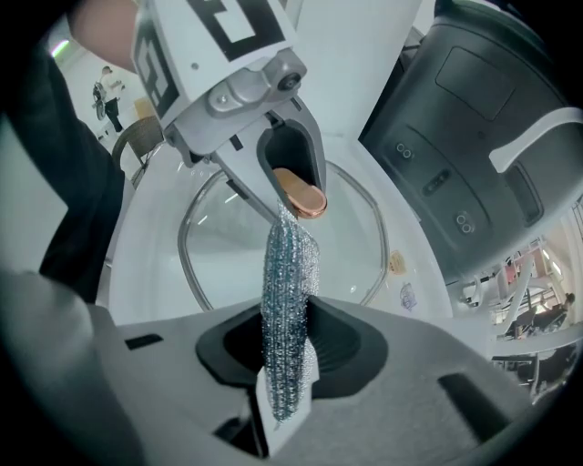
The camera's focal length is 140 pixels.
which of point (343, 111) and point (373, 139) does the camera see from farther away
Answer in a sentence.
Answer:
My answer is point (373, 139).
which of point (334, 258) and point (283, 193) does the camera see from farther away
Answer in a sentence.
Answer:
My answer is point (334, 258).
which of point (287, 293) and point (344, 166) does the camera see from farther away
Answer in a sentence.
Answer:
My answer is point (344, 166).
